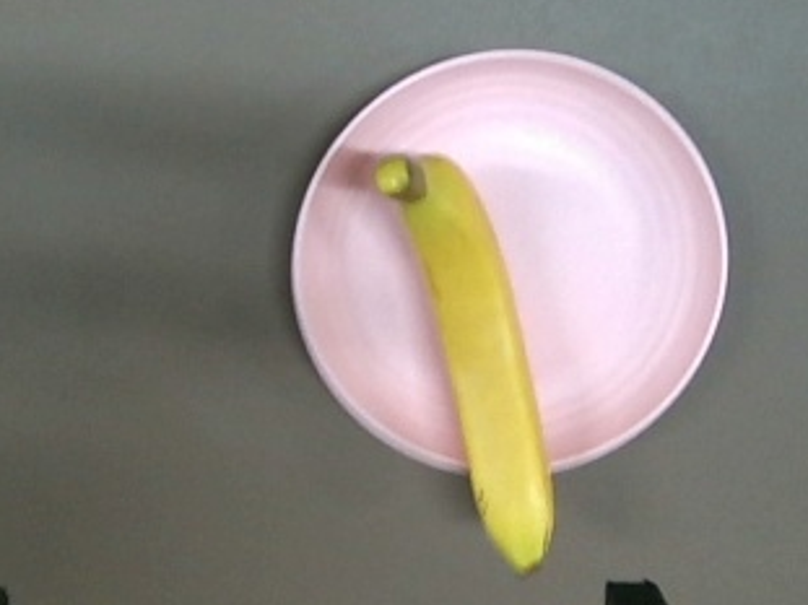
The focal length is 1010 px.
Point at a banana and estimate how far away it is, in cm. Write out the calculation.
Position in the image: (448, 219)
Edge pixels: (420, 158), (544, 557)
Size in the image = √((544 − 420)² + (557 − 158)²) = 418 px
Real size ≈ 18.0 cm
Distance = focal length × real size / size in the image = 1010 × 18.0 / 418 = 43.5 cm
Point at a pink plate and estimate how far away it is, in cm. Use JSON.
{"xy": [596, 190], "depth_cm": 46.4}
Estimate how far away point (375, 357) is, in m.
0.48
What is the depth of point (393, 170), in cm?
42.8
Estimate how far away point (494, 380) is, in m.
0.43
